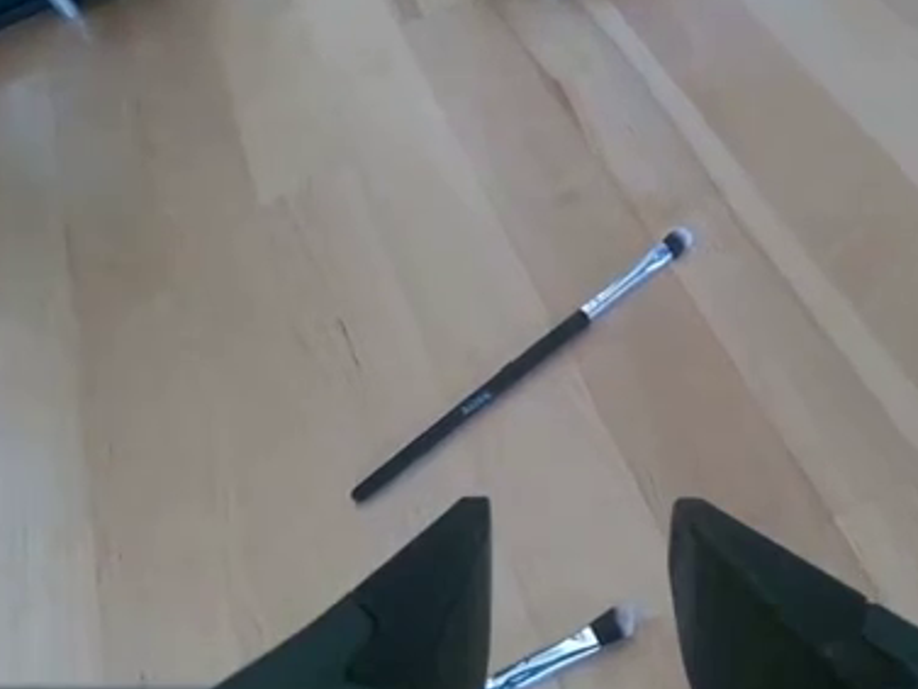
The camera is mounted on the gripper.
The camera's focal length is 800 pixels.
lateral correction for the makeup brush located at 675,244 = right
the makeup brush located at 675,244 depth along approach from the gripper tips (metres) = 0.207
